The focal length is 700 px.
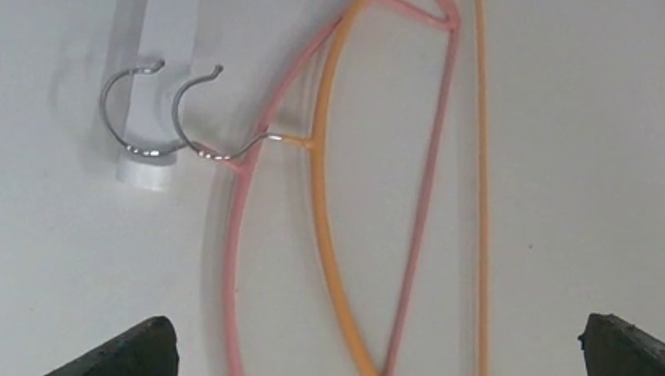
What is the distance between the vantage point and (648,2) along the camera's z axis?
1.839 ft

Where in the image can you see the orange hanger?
(476,182)

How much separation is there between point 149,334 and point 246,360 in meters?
0.25

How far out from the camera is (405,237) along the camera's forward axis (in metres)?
0.43

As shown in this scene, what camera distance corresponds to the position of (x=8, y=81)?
1.290ft

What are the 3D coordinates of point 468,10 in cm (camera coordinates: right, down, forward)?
(9.8, -12.6, 50.2)

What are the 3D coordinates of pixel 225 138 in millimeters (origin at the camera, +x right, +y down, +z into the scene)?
(-61, -28, 417)

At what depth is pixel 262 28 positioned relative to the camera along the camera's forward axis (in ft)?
1.48

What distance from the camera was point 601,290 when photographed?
1.493ft

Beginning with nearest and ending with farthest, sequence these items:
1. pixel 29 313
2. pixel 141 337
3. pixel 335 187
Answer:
pixel 141 337 → pixel 29 313 → pixel 335 187

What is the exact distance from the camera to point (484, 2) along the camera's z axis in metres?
0.51

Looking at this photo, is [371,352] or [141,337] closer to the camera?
[141,337]

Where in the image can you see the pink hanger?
(233, 263)

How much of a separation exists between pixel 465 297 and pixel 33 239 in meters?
0.25

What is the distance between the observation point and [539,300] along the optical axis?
0.44 meters

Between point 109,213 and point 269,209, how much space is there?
87 millimetres

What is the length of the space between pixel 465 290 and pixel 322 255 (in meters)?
0.10

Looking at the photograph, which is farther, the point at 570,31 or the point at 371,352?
the point at 570,31

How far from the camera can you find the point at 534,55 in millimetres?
507
